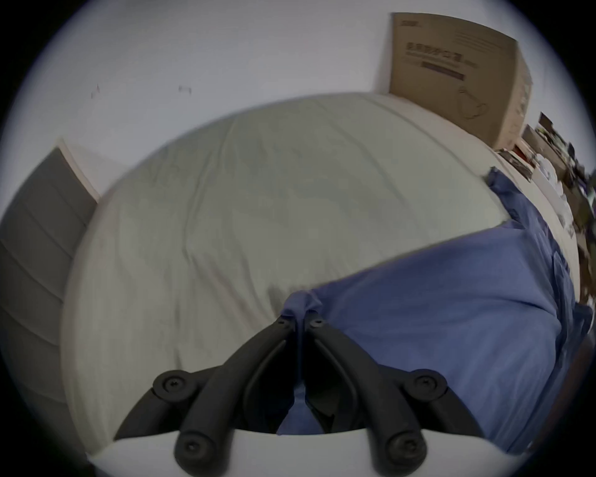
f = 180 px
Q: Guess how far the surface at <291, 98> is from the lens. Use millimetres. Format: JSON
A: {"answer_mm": 568}
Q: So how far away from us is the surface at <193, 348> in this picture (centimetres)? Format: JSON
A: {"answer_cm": 17.2}
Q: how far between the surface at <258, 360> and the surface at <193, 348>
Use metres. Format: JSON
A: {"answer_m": 0.185}
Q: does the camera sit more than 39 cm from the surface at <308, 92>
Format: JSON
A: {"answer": true}
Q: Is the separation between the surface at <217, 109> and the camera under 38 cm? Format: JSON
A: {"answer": false}
